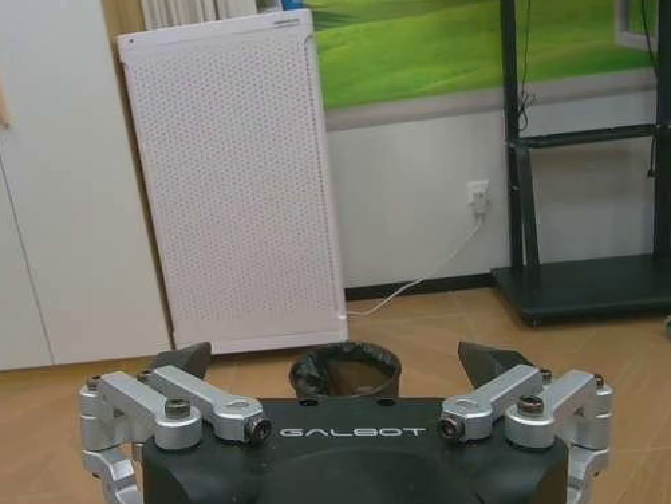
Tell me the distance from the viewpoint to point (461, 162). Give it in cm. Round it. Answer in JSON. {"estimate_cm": 202}
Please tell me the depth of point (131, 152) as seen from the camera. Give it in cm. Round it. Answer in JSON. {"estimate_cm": 152}
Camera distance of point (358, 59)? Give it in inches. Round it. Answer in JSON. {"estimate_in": 75}
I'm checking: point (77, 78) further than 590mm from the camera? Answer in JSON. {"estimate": true}
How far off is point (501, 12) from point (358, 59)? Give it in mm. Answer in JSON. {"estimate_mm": 508}
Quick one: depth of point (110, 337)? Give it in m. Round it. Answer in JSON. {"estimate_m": 1.68}
